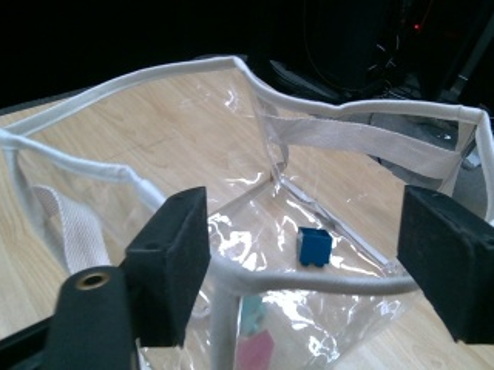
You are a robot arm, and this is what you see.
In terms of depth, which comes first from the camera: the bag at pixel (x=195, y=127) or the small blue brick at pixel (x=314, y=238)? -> the small blue brick
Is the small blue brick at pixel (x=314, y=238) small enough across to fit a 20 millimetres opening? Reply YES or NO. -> NO
